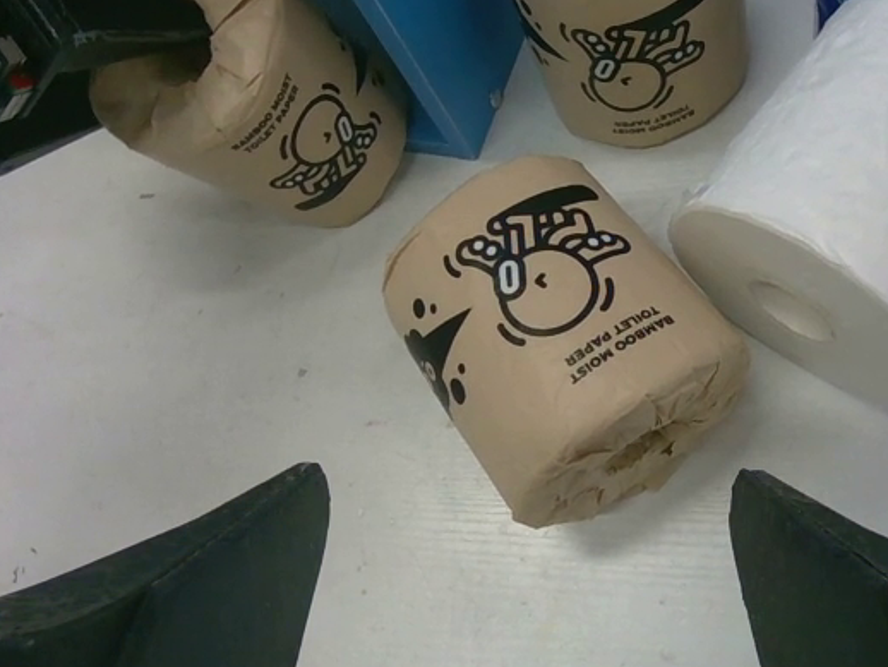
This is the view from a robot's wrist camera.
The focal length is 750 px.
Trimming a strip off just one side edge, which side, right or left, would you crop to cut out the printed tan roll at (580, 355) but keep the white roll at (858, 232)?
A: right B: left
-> B
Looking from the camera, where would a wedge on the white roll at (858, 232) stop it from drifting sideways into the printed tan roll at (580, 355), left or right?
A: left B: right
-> A
